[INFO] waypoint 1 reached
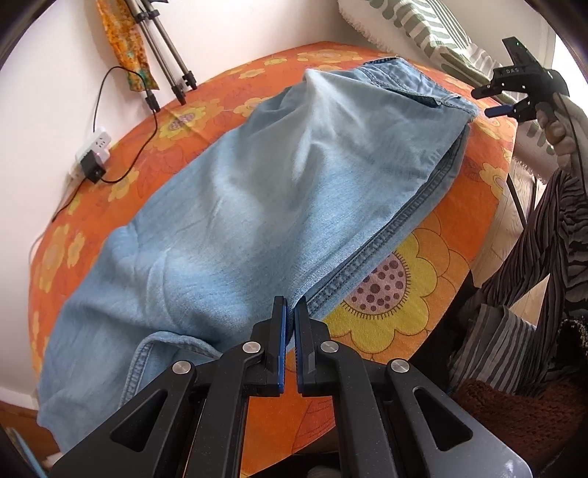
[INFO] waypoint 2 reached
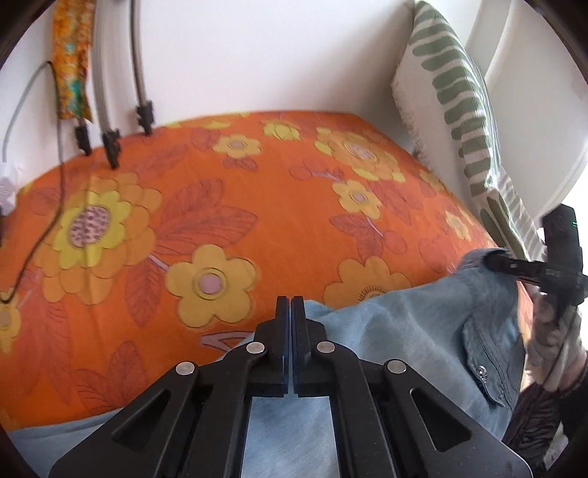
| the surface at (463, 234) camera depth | 293 mm. |
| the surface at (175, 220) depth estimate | 184 mm. |
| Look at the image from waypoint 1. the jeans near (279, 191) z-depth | 181 mm. |
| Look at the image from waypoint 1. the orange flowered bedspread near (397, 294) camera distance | 147 mm. |
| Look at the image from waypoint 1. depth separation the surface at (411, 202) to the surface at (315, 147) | 28 mm. |
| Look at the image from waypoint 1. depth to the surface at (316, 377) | 65 mm. |
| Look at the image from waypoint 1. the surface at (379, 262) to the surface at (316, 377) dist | 102 mm. |
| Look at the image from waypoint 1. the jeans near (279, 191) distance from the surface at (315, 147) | 51 mm. |
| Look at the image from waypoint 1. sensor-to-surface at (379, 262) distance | 147 mm. |
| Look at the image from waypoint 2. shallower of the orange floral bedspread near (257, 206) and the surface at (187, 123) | The orange floral bedspread near (257, 206). |
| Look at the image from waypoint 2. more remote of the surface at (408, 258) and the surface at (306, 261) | The surface at (408, 258). |
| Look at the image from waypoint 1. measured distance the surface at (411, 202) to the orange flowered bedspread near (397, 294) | 71 mm. |
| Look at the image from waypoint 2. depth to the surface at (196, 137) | 274 mm. |
